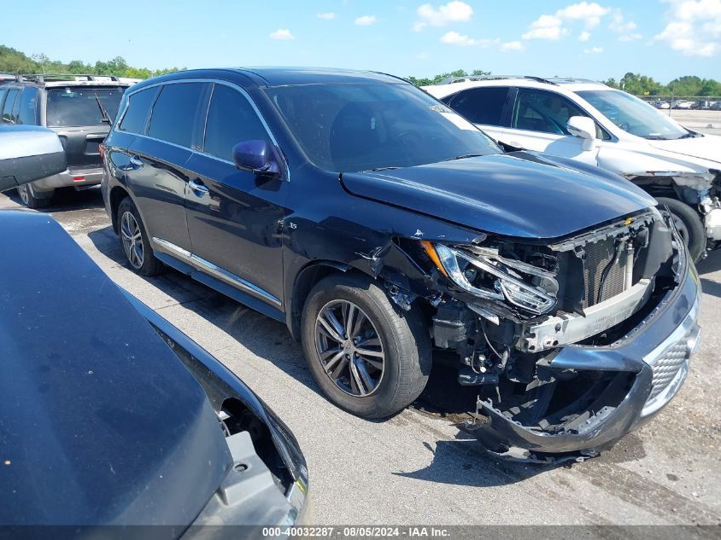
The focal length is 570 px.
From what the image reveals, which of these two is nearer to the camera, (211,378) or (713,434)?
(211,378)

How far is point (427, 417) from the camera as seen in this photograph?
130 inches

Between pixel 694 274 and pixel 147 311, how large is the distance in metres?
3.04

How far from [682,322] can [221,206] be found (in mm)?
2863

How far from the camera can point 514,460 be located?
257 centimetres

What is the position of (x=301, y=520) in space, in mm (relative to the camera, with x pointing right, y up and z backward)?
(-141, -596, -1353)

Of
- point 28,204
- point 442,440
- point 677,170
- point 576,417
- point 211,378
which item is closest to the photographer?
point 211,378

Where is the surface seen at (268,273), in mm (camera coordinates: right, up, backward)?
(-590, -22, -3660)

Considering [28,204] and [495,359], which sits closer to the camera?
[495,359]

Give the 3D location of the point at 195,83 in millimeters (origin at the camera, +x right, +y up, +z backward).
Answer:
(-1290, 1460, -4448)

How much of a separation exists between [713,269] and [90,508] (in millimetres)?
6639

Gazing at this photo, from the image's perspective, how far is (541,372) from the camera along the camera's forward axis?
2563 mm

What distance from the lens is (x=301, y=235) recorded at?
10.8 feet

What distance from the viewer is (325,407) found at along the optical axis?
3.38 m

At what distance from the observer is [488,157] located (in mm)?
3776

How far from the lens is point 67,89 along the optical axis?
8.60 metres

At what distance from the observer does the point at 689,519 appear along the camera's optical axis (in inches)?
100

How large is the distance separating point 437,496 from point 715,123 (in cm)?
3068

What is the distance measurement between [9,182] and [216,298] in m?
2.96

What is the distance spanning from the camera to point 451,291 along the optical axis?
8.51 ft

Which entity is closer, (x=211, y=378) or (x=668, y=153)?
(x=211, y=378)

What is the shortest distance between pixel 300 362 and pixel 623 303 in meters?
2.07

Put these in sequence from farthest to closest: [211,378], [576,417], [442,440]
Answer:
1. [442,440]
2. [576,417]
3. [211,378]
